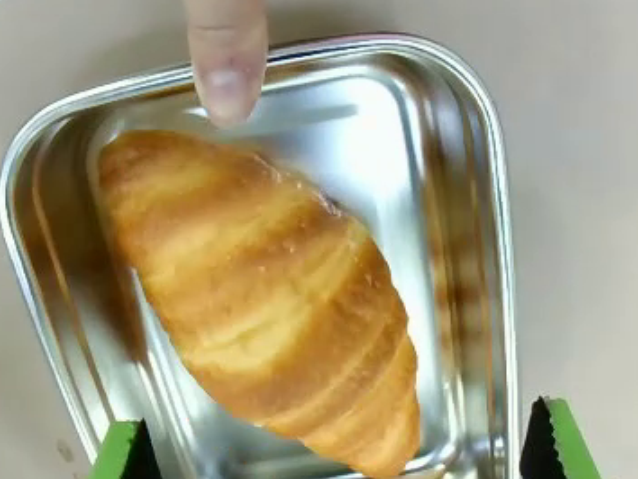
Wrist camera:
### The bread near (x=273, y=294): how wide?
6.5 cm

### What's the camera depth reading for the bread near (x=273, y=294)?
17.7 cm

